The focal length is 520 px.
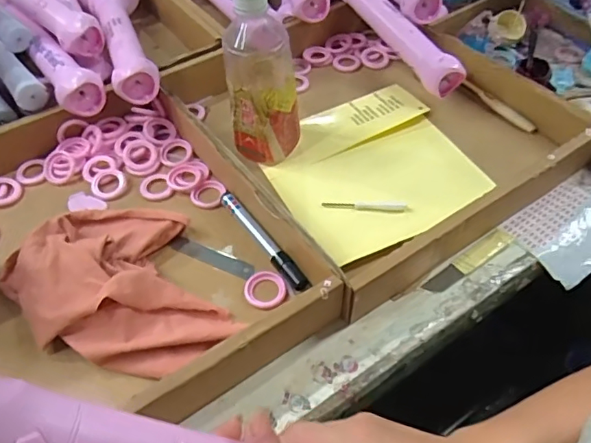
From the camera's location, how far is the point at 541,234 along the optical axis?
1.688 ft

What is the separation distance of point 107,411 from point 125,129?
0.420 metres

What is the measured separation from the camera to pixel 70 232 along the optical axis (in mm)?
494

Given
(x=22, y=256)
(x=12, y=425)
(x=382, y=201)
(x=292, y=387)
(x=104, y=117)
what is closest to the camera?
(x=12, y=425)

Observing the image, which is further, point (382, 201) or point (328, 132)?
point (328, 132)

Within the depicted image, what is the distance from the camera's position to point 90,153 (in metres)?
0.589

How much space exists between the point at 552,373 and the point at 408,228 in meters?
0.675

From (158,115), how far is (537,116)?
0.441 metres

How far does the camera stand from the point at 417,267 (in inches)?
18.80

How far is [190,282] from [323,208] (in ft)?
0.501

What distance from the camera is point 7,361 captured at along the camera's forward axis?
0.438 metres

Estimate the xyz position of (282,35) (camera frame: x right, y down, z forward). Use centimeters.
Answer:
(-1.2, -17.9, 50.0)

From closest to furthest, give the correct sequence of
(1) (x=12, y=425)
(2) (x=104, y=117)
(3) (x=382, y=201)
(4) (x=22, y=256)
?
(1) (x=12, y=425)
(4) (x=22, y=256)
(3) (x=382, y=201)
(2) (x=104, y=117)

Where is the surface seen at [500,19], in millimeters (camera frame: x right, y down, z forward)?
(283, -279, 717)

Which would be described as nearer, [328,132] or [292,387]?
[292,387]

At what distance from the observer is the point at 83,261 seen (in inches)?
17.47

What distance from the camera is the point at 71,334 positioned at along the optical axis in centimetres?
42.6

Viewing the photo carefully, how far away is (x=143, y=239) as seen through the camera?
0.491 metres

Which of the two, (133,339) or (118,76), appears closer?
(133,339)

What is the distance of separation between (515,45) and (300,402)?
22.35 inches

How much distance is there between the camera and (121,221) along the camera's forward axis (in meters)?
0.517

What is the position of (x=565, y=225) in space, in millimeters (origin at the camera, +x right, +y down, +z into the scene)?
(271, 4, 520)

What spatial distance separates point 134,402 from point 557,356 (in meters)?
0.879
